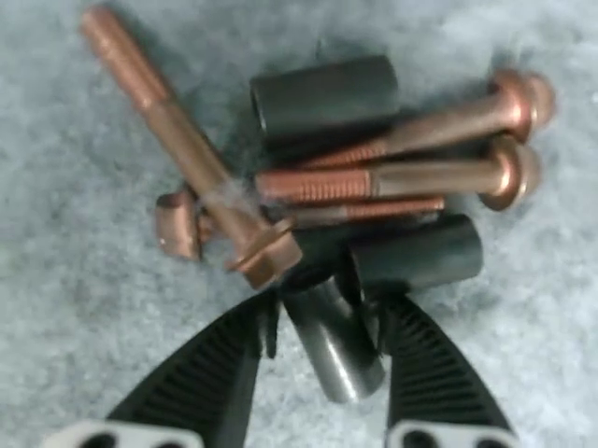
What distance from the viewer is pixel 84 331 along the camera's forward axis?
4.20 inches

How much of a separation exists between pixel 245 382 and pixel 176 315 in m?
0.027

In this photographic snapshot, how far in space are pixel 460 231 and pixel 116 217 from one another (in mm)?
85

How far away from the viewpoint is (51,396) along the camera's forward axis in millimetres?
108

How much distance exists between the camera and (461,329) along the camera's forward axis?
0.394ft

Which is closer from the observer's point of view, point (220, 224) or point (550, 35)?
point (220, 224)

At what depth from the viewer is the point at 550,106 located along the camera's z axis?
104 mm

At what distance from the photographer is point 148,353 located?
11.0 centimetres

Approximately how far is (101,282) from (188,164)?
40 millimetres

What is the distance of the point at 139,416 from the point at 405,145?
0.082 m

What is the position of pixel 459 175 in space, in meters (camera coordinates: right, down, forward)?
(0.037, -0.012, 0.104)

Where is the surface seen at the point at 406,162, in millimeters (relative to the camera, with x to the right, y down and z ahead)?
(24, -15, 104)

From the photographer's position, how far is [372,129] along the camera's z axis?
0.102 meters

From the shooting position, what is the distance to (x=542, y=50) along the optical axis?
4.46 inches

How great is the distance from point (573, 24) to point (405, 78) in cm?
4.9

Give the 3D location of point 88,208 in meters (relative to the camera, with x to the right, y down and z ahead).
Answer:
(-0.054, -0.004, 0.103)

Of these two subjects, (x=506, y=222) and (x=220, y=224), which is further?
(x=506, y=222)

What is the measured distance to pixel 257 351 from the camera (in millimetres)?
105

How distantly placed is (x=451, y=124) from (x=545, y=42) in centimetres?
3.8

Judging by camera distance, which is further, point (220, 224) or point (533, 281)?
point (533, 281)

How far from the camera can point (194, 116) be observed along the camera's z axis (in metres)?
0.104
